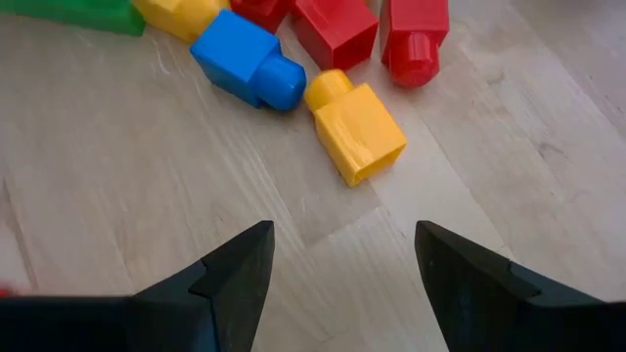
Question: Is the blue block at column 245, row 64 outside the sphere of radius 19 centimeters centered on the gripper fingertips?
A: Yes
B: No
Answer: B

Question: Tell me whether the blue block at column 245, row 64 needs to go down or up in the image to reach the yellow block at column 357, row 127.
A: up
B: down
Answer: B

Question: quick one: does the yellow block at column 357, row 127 move right or left to get to the blue block at column 245, row 64?
A: left
B: right
Answer: A

